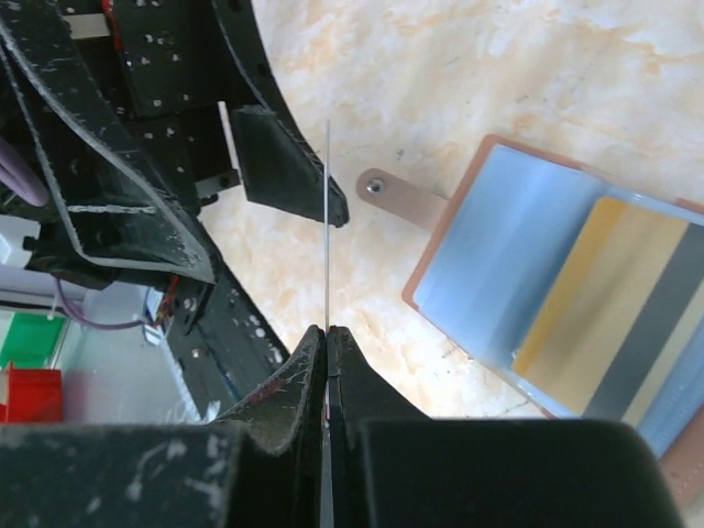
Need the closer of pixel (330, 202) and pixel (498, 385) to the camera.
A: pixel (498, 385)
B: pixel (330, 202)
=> B: pixel (330, 202)
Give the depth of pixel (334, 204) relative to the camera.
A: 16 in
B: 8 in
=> B: 8 in
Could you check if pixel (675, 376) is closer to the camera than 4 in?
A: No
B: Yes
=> A: No
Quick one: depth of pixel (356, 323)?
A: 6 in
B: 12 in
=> B: 12 in
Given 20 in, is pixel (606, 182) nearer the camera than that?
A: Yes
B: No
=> A: Yes
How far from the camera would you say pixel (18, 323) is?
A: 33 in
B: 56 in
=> A: 33 in
